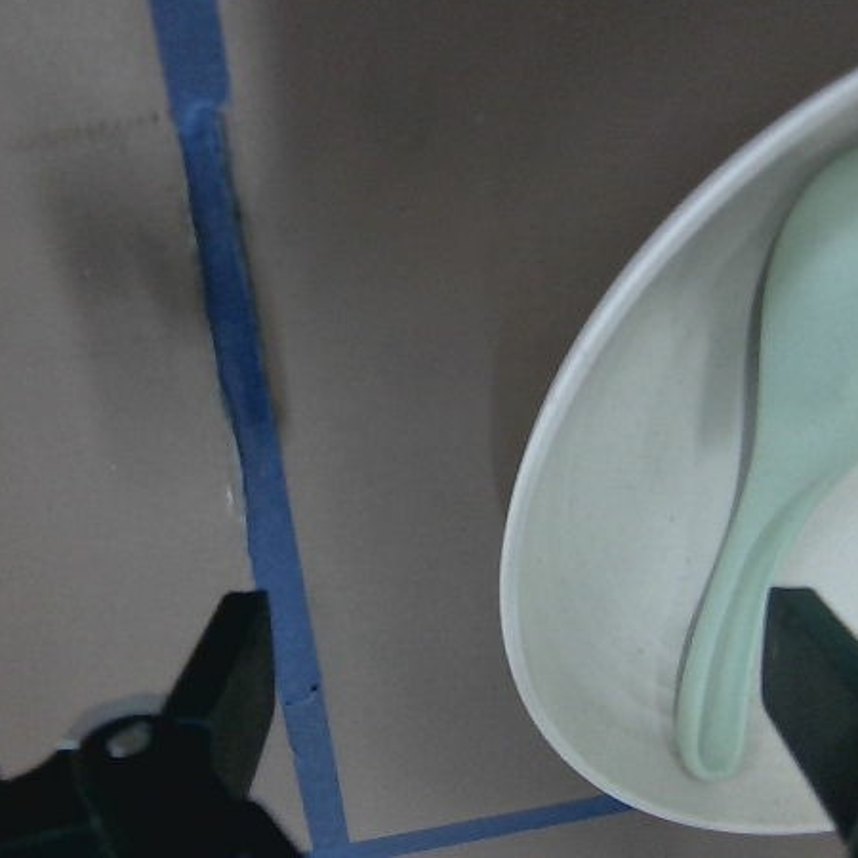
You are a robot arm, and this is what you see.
If a curtain were drawn across the photo starting from the left edge, would the plate at pixel [622, 500] be hidden before the centre is?
Answer: no
What sign is the plate at pixel [622, 500]'s horizontal offset from centre if rightward counts as positive, negative or positive?
Answer: positive
